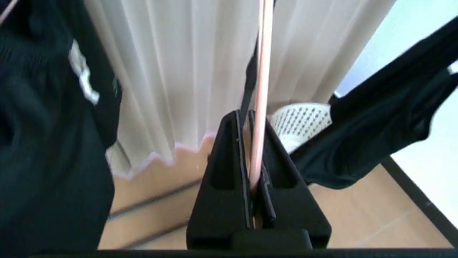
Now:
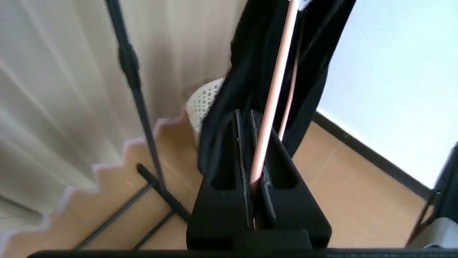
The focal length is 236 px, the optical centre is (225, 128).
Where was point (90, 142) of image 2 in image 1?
[183, 122]
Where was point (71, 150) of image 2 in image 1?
[169, 123]
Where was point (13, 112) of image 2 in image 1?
[150, 82]
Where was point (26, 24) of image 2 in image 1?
[185, 24]
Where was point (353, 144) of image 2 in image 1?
[434, 215]
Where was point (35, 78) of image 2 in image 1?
[172, 62]
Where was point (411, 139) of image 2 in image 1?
out of view
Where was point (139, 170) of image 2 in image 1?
[209, 159]
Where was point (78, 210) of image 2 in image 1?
[154, 173]
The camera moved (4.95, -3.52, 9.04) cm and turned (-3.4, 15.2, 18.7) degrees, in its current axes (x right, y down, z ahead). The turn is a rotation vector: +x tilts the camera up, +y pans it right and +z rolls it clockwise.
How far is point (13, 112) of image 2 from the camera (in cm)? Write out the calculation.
Match in image 1: (150, 82)
Lens distortion: small
Without the rotation = (150, 82) rotated by (3.4, -15.2, -18.7) degrees = (57, 102)
Disparity in x = 57 - 13 = 44 px
Pixels from centre = 57 - 225 = -168 px
Depth = (focal length × move right - pixels from centre × move ahead) / disparity = (236 × 4.95 - (-168) × 9.04) / 44 = (1168.2 - (-1518.72)) / 44 = 2686.92 / 44 = 61.1 cm
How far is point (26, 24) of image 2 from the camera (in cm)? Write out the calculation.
Match in image 1: (185, 24)
Lens distortion: small
Without the rotation = (185, 24) rotated by (3.4, -15.2, -18.7) degrees = (75, 27)
Disparity in x = 75 - 26 = 49 px
Pixels from centre = 75 - 225 = -150 px
Depth = (focal length × move right - pixels from centre × move ahead) / disparity = (236 × 4.95 - (-150) × 9.04) / 49 = (1168.2 - (-1356)) / 49 = 2524.2 / 49 = 51.5 cm
